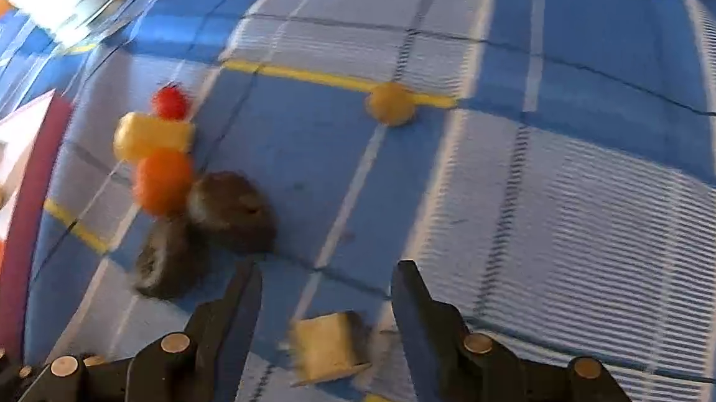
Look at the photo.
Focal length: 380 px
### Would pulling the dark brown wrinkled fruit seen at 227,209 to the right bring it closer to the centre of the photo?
yes

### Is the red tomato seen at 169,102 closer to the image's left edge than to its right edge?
yes

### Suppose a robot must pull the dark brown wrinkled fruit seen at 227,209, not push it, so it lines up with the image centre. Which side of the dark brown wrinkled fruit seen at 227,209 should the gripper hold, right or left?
right

